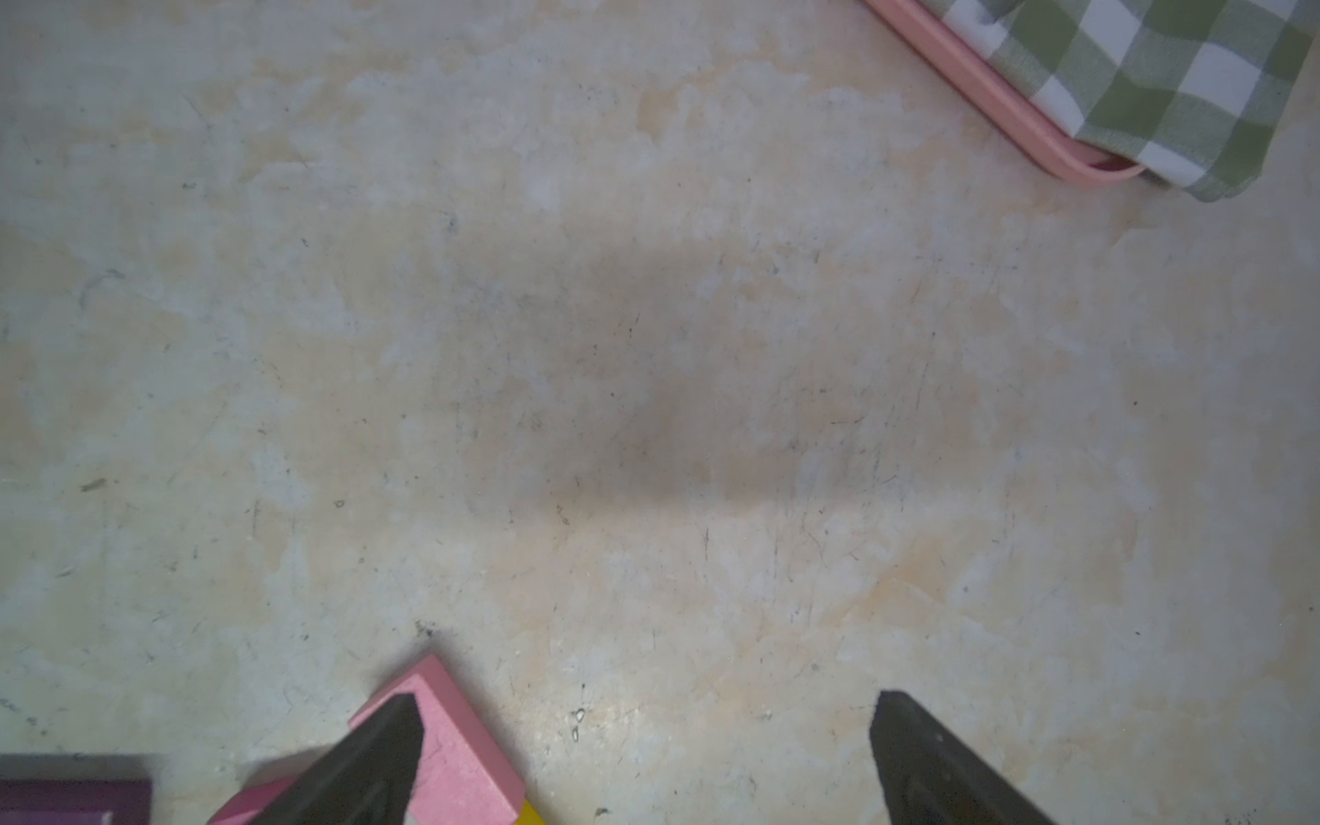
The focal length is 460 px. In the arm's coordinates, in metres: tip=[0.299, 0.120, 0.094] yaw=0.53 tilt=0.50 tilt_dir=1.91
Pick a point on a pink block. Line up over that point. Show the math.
Pink block: at (469, 788)
Spot straight below the gripper: (633, 579)
Error right in the image ≈ -0.056 m
Error up in the image ≈ -0.060 m
Image right, in the arm's axes = (cos(yaw), sin(yaw)) = (cos(0.53), sin(0.53)) = (0.863, 0.506)
Image up, in the arm's axes = (-sin(yaw), cos(yaw)) = (-0.506, 0.863)
Move = error right * image right + error up * image up = -0.056 * (0.863, 0.506) + (-0.060) * (-0.506, 0.863) = (-0.018, -0.080) m
Target = tip + move = (0.299, 0.120) + (-0.018, -0.080) = (0.281, 0.040) m
Distance to move = sqrt((-0.018)^2 + (-0.080)^2) = 0.082 m
Already lined up (within 0.02 m)? 0.082 >= 0.02, so no
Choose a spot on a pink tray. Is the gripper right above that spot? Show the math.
Pink tray: at (1074, 161)
Spot straight below the gripper: (633, 579)
Error right in the image ≈ 0.173 m
Error up in the image ≈ 0.153 m
Image right, in the arm's axes = (cos(yaw), sin(yaw)) = (cos(0.53), sin(0.53)) = (0.863, 0.506)
Image up, in the arm's axes = (-sin(yaw), cos(yaw)) = (-0.506, 0.863)
Move = error right * image right + error up * image up = 0.173 * (0.863, 0.506) + 0.153 * (-0.506, 0.863) = (0.072, 0.220) m
Target = tip + move = (0.299, 0.120) + (0.072, 0.220) = (0.371, 0.340) m
Distance to move = sqrt(0.072^2 + 0.220^2) = 0.231 m
Lined up (within 0.02 m)? 0.231 >= 0.02, so no
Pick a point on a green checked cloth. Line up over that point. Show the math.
Green checked cloth: at (1162, 81)
Spot straight below the gripper: (633, 579)
Error right in the image ≈ 0.209 m
Error up in the image ≈ 0.184 m
Image right, in the arm's axes = (cos(yaw), sin(yaw)) = (cos(0.53), sin(0.53)) = (0.863, 0.506)
Image up, in the arm's axes = (-sin(yaw), cos(yaw)) = (-0.506, 0.863)
Move = error right * image right + error up * image up = 0.209 * (0.863, 0.506) + 0.184 * (-0.506, 0.863) = (0.087, 0.265) m
Target = tip + move = (0.299, 0.120) + (0.087, 0.265) = (0.386, 0.385) m
Distance to move = sqrt(0.087^2 + 0.265^2) = 0.279 m
Already lined up (within 0.02 m)? 0.279 >= 0.02, so no
